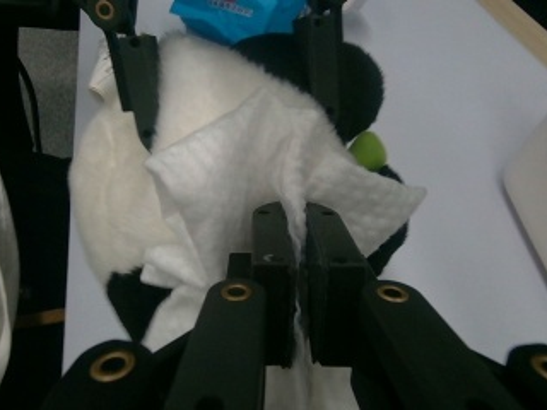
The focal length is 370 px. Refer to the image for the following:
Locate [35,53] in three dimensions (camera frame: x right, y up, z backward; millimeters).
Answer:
(-962, 611, -1438)

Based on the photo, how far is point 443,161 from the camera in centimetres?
33.4

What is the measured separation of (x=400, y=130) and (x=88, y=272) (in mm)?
290

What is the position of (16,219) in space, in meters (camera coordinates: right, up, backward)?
(-0.247, -0.014, -0.341)

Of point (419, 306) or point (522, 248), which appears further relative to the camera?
point (522, 248)

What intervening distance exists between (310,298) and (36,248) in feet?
1.135

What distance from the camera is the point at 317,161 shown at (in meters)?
0.109

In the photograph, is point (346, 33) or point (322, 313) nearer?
point (322, 313)

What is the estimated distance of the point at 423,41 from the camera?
0.441 meters

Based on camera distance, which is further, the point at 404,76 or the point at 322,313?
the point at 404,76

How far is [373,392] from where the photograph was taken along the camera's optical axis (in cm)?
6.7

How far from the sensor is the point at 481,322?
0.832 ft

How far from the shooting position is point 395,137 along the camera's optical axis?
0.346 m

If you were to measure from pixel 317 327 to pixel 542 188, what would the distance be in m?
0.274

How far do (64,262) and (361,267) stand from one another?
351 mm

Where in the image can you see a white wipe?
(235, 171)

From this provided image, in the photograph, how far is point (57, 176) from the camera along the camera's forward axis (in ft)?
1.278

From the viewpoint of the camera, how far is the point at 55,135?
120.9 cm
